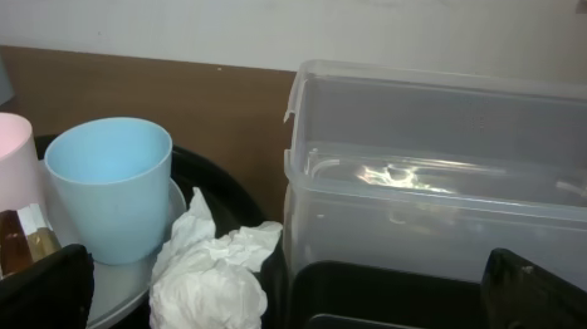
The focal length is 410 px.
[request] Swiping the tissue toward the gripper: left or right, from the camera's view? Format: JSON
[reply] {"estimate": "right"}
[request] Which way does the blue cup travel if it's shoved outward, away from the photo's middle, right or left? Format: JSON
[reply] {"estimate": "left"}
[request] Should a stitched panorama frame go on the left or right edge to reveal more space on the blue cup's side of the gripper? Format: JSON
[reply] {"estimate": "left"}
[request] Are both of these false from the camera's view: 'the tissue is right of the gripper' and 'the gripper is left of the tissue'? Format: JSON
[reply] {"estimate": "yes"}
